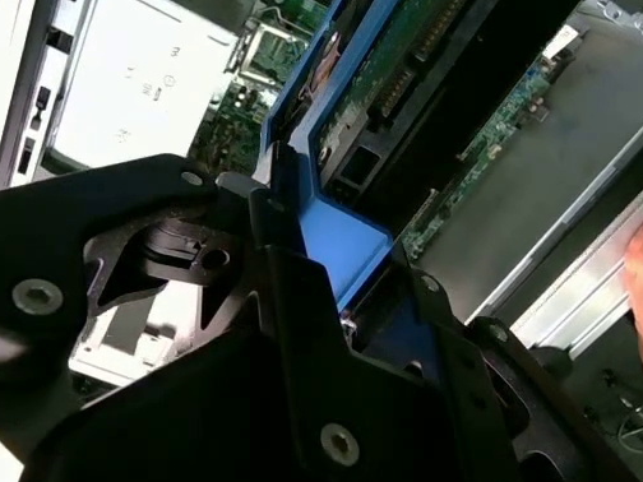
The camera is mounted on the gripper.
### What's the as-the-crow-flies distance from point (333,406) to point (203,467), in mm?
~20 mm

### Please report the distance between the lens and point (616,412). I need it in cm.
Point (616,412) sits about 192.1 cm away.

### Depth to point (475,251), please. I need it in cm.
Depth: 43.6 cm.

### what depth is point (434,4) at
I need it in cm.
The depth is 11.7 cm.

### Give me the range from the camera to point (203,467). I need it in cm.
Roughly 6.2 cm.

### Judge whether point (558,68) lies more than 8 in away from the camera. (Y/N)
Y

